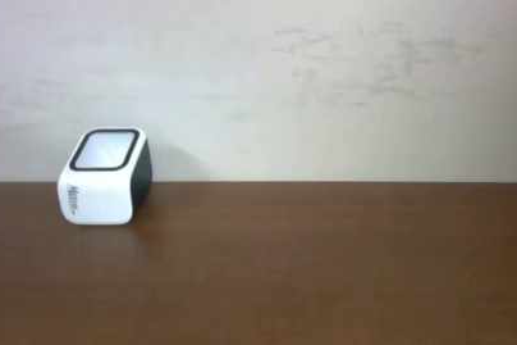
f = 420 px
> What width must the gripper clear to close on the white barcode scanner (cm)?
11.3 centimetres.
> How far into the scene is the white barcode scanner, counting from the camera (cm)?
49.4 centimetres.
